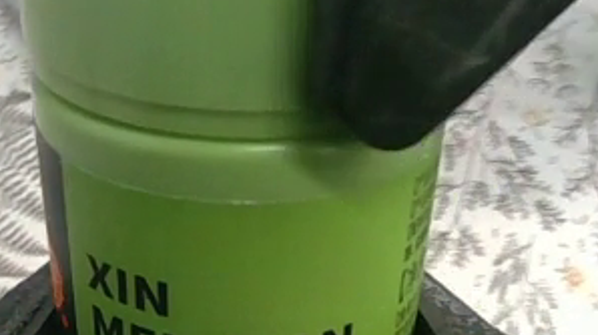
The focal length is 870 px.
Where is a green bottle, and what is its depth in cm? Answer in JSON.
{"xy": [235, 221], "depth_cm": 8.7}
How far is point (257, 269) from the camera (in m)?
0.090
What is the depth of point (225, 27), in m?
0.077
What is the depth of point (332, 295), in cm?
9.4
